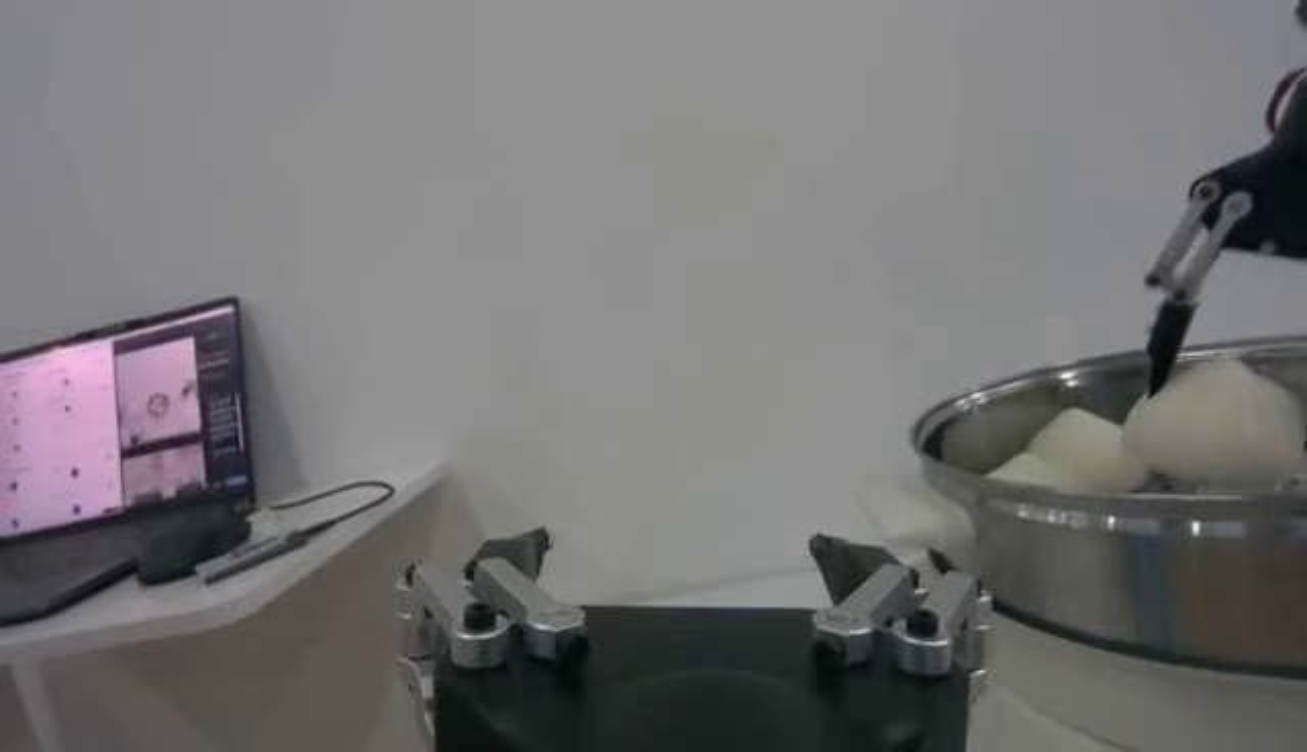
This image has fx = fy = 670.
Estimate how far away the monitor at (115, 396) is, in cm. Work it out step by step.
Physical size: about 23.8 cm
Endpoints: (105, 328), (132, 511)
Apparent size = sqrt((132 - 105)^2 + (511 - 328)^2) = 185 px
Depth = focal length * physical size / apparent size = 670 * 23.8 / 185 = 86.2 cm
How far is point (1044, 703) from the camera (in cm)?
34.7
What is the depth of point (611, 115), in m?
0.734
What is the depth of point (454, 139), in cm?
76.8
